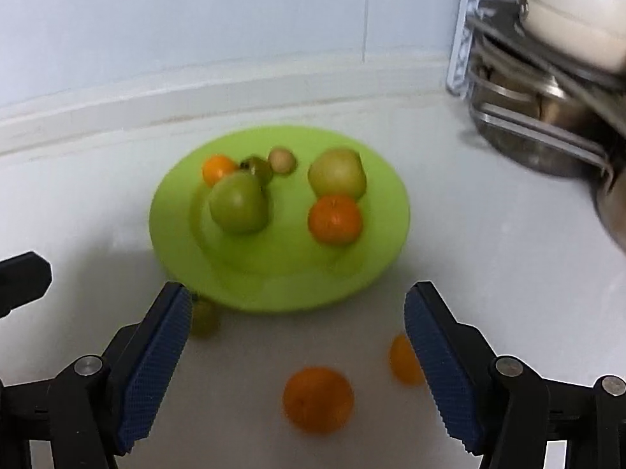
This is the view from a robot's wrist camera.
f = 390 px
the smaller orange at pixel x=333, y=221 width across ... 42 mm.
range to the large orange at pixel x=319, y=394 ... 191 mm.
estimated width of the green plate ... 218 mm.
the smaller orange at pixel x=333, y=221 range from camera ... 295 mm.
